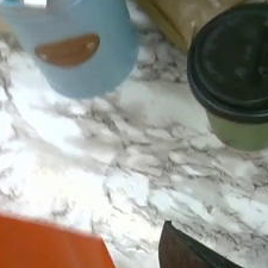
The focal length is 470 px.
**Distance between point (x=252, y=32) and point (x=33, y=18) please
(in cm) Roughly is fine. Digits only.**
16

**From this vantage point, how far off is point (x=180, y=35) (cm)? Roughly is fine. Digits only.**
43

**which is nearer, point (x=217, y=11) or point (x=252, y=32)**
point (x=252, y=32)

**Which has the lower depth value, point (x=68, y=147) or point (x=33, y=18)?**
point (x=33, y=18)

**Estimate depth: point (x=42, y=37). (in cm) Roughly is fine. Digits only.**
39

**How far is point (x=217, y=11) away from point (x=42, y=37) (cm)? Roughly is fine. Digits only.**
15

